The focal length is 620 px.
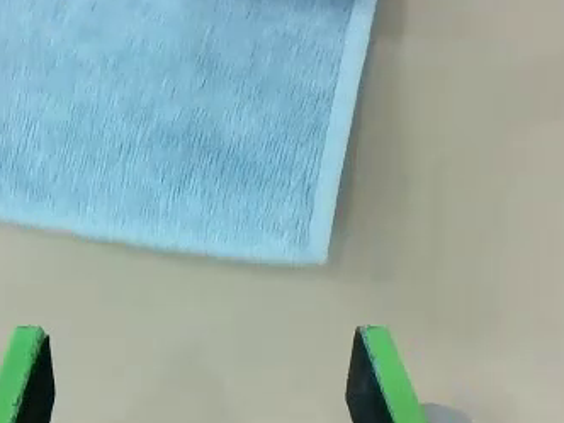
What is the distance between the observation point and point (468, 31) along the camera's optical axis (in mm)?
216

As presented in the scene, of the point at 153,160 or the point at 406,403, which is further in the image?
the point at 153,160

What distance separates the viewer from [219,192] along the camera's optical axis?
23.8 centimetres

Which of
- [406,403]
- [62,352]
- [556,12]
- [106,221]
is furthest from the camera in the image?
[62,352]

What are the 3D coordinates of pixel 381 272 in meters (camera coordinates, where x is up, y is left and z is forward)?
(-0.025, -0.041, 0.248)

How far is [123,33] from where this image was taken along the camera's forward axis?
223mm

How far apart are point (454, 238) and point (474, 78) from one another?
0.063 meters

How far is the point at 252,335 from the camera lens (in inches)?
10.30

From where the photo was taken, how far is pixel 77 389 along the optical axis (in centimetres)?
28.0

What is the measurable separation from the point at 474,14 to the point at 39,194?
0.189 meters

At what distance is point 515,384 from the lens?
0.859 feet

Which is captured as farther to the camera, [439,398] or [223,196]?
[439,398]

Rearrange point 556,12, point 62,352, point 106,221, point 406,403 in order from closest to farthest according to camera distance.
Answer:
point 406,403, point 556,12, point 106,221, point 62,352

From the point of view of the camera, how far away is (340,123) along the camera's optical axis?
225 millimetres

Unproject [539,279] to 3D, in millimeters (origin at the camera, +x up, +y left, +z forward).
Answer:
(-29, -109, 245)

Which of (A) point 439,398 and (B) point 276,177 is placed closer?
(B) point 276,177

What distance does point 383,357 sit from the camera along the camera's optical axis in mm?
127

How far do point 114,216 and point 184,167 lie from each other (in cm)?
3.7

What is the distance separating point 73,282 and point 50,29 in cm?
11.1

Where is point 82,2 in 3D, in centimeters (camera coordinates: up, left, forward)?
(8.1, 7.6, 22.0)

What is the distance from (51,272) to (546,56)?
0.740 ft

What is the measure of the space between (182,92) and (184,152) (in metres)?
0.023

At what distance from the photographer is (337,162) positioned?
22.7cm
